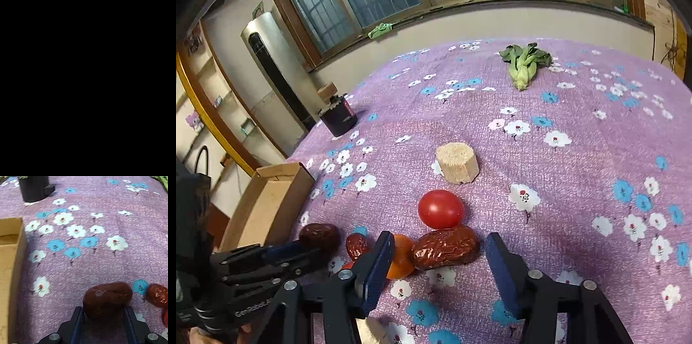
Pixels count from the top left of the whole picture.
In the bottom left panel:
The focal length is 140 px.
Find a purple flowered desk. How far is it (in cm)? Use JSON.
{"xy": [111, 216], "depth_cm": 19.5}
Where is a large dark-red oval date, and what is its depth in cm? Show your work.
Location: (107, 299)
Edge pixels: (82, 304), (132, 296)
Size in pixels = sqrt((132 - 82)^2 + (304 - 296)^2) = 51 px
True size: about 4.3 cm
Distance from the camera = focal length * true size / size in pixels = 140 * 4.3 / 51 = 11.8 cm
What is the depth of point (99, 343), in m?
0.113
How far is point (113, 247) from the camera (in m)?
0.167
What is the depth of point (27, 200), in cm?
19.5
